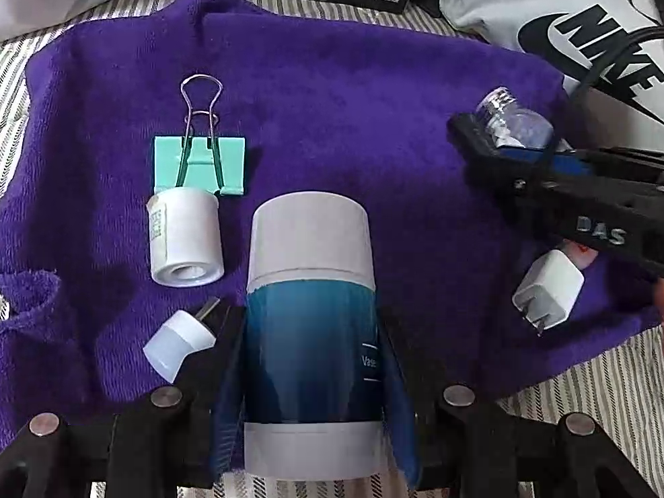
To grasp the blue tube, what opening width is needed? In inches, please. 1.4 inches
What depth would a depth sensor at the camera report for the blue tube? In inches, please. 3.7 inches
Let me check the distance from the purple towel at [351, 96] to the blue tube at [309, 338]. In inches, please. 7.0 inches
